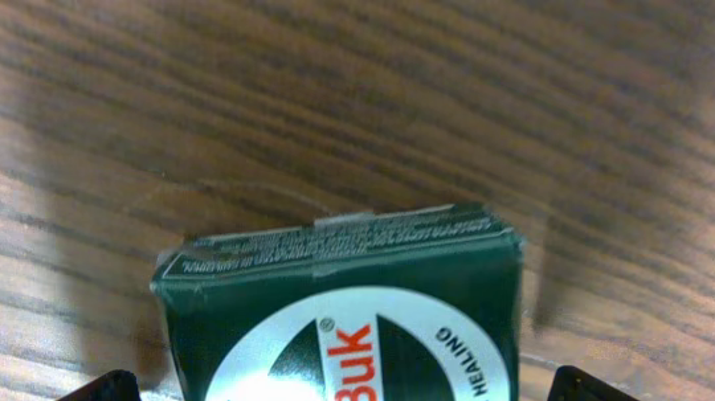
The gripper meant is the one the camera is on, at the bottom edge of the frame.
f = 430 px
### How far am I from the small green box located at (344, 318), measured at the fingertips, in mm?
32

